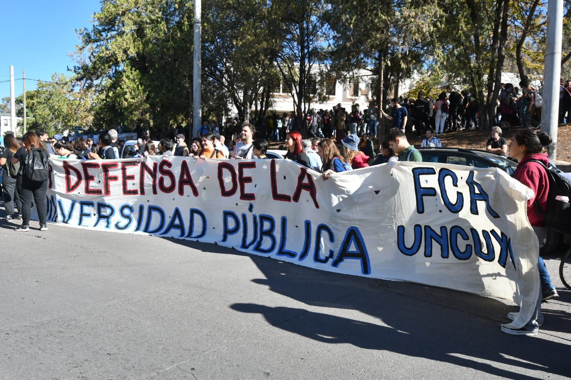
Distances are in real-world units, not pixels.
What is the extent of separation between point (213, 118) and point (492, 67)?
18022 mm

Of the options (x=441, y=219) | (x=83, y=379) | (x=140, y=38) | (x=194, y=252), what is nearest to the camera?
(x=83, y=379)

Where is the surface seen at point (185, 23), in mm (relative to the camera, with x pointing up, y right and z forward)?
(9192, -5505, 26750)

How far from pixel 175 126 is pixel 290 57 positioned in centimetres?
930

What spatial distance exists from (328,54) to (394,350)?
18901mm

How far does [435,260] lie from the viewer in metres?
5.50

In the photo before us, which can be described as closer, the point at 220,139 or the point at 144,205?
the point at 144,205

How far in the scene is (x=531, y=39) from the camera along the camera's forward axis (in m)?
22.7

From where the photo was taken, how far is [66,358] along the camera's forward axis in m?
3.70

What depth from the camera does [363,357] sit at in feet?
12.5

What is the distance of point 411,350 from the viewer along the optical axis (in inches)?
155

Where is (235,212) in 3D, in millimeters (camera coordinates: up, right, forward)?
(-354, -799, 7711)

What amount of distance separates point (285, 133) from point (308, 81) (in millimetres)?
3030

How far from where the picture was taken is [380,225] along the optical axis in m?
5.99

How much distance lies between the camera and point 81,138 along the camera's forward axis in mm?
12164

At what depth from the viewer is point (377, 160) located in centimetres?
819

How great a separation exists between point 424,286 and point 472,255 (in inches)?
27.0

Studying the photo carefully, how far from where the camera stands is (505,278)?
4.97m

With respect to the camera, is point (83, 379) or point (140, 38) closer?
point (83, 379)

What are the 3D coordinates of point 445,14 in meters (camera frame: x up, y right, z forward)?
(6.21, 5.63, 17.11)

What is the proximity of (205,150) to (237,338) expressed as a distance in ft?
17.1

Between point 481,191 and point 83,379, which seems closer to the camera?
point 83,379

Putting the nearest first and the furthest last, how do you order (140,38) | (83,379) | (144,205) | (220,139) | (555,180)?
(83,379) → (555,180) → (144,205) → (220,139) → (140,38)
